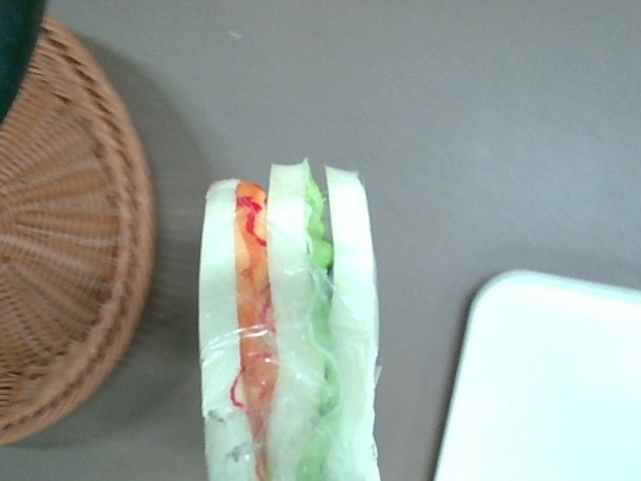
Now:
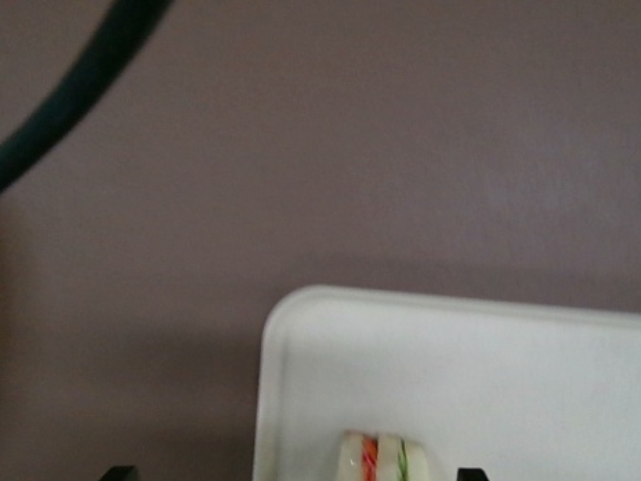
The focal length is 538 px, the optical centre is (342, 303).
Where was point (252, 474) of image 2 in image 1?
[436, 427]
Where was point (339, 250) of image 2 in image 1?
[537, 245]
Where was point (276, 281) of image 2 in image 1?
[480, 265]
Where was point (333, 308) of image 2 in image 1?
[528, 293]
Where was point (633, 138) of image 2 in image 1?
out of view
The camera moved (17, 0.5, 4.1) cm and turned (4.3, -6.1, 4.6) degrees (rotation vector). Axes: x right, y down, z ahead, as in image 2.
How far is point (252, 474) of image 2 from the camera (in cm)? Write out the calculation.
Same point in image 1: (436, 427)
Lens distortion: small
With the camera's turn undone = (436, 427) rotated by (-4.3, 6.1, -4.6) degrees = (511, 463)
Shift in x = 511 - 252 = 259 px
Pixels from centre = 511 - 342 = 169 px
Depth = (focal length * move right - pixels from centre * move ahead) / shift = (538 * 17 - 169 * 4.1) / 259 = (9146 - 692.9) / 259 = 8453.1 / 259 = 32.6 cm
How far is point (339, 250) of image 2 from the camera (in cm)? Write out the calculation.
Same point in image 1: (537, 245)
Lens distortion: small
With the camera's turn undone = (537, 245) rotated by (-4.3, 6.1, -4.6) degrees = (599, 266)
Shift in x = 599 - 339 = 260 px
Pixels from centre = 599 - 342 = 257 px
Depth = (focal length * move right - pixels from centre * move ahead) / shift = (538 * 17 - 257 * 4.1) / 260 = (9146 - 1053.7) / 260 = 8092.3 / 260 = 31.1 cm
